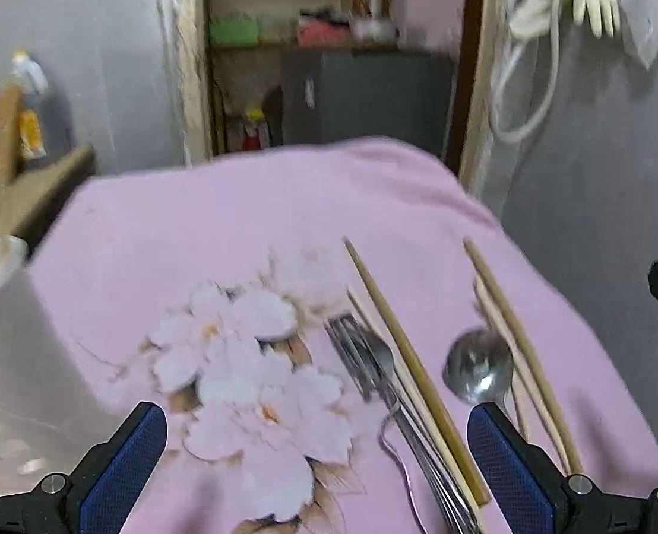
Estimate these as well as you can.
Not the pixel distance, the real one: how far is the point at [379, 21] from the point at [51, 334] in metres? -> ~1.560 metres
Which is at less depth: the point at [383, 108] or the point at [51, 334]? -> the point at [51, 334]
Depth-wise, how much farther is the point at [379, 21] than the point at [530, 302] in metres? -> ~0.971 metres
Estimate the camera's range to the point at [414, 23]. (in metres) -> ~1.330 metres
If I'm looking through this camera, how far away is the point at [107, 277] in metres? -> ~0.266 metres
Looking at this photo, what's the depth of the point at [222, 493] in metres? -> ~0.141 metres
